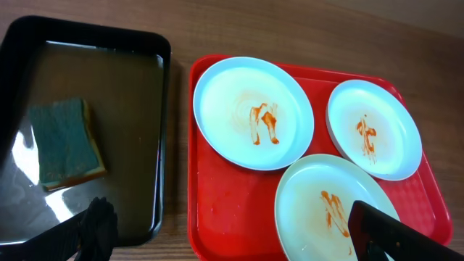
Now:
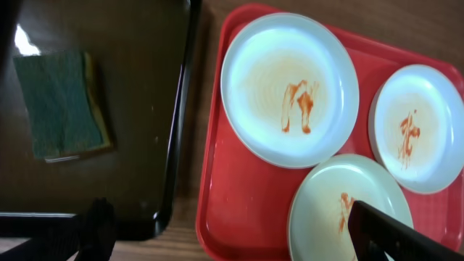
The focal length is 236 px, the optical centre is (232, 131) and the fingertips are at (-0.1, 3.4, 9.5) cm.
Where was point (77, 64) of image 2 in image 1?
[78, 106]
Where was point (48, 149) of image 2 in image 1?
[52, 175]
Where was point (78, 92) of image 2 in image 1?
[78, 128]
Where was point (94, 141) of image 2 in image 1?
[91, 164]
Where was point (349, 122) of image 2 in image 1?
[309, 129]
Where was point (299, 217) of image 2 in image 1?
[285, 217]
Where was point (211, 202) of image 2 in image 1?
[200, 214]
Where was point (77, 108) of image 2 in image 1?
[77, 140]
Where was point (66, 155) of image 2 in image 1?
[66, 179]
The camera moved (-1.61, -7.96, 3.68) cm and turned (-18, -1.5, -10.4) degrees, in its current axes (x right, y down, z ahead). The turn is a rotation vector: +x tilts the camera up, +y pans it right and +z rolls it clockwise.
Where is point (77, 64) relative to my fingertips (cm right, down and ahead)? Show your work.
In image 1: (78, 106)
Lens distortion: small
Corrected for the turn = (78, 106) rotated by (18, 1.5, 10.4) degrees = (85, -4)
Disparity in y = -4 - 64 = -68 px
Pixels from centre = -4 - 131 = -135 px
Depth = (focal length × move down - pixels from centre × move ahead) / disparity = (236 × (-7.96) - (-135) × 3.68) / (-68) = (-1878.56 - (-496.8)) / (-68) = -1381.76 / (-68) = 20.3 cm
Right of the camera = (x - centre x) × depth / focal length = (77 - 232) × 20.3 / 236 = -13.3 cm
Down from the camera = (y - centre y) × depth / focal length = (64 - 131) × 20.3 / 236 = -5.8 cm
Offset = (right, down, depth) - fingertips = (-13.3, -5.8, 20.3) - (-0.1, 3.4, 9.5) = (-13.2, -9.2, 10.8) cm
Would the fingertips close on that exact spot? no
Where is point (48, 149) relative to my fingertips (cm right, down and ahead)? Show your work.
In image 1: (52, 175)
Lens distortion: small
Corrected for the turn = (52, 175) rotated by (18, 1.5, 10.4) degrees = (61, 68)
Disparity in y = 68 - 149 = -81 px
Pixels from centre = 68 - 131 = -63 px
Depth = (focal length × move down - pixels from centre × move ahead) / disparity = (236 × (-7.96) - (-63) × 3.68) / (-81) = (-1878.56 - (-231.84)) / (-81) = -1646.72 / (-81) = 20.3 cm
Right of the camera = (x - centre x) × depth / focal length = (48 - 232) × 20.3 / 236 = -15.8 cm
Down from the camera = (y - centre y) × depth / focal length = (149 - 131) × 20.3 / 236 = 1.5 cm
Offset = (right, down, depth) - fingertips = (-15.8, 1.5, 20.3) - (-0.1, 3.4, 9.5) = (-15.7, -1.9, 10.8) cm
Would the fingertips close on that exact spot? no
